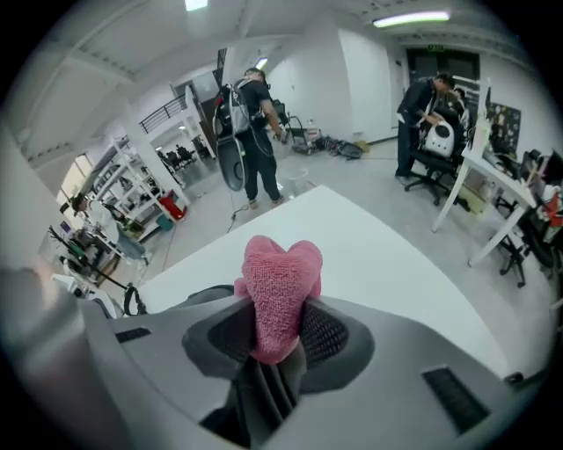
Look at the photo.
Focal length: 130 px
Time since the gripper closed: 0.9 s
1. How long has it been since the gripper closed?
It has been 0.9 s since the gripper closed.
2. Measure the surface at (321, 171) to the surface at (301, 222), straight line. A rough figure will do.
202 centimetres
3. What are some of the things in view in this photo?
Pink cloth, gripper, white tables, people, shelves, office chair
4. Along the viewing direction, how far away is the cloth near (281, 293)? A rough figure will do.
7 centimetres
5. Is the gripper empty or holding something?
The gripper is holding something between its jaws.
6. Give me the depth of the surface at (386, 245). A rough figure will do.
20 centimetres
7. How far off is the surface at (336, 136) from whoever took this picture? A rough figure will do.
237 centimetres
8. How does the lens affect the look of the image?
It is a fisheye-style view, with curved lines and dark, rounded corners.
